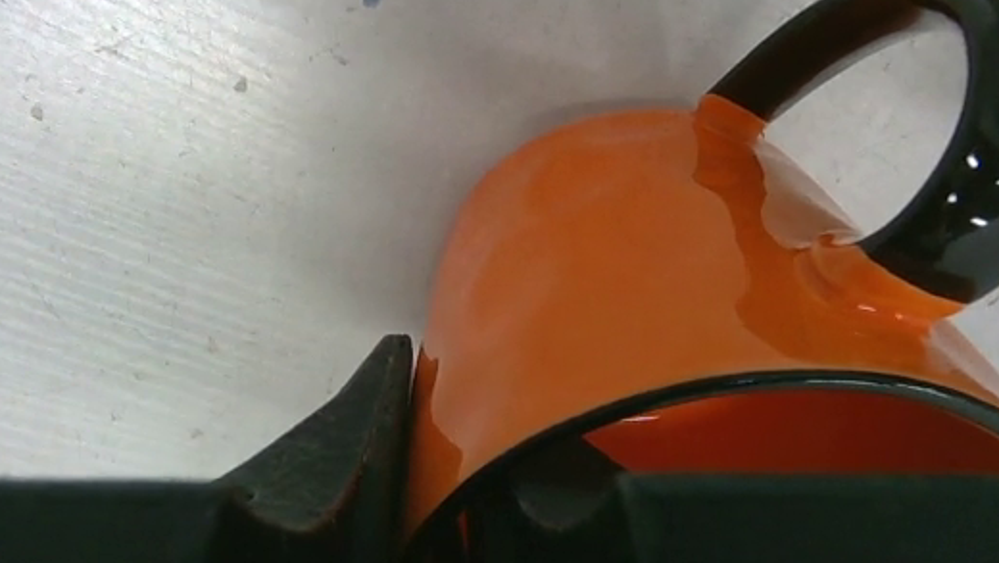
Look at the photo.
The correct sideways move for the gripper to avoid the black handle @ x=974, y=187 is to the left.
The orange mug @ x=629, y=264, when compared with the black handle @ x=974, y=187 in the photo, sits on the left.
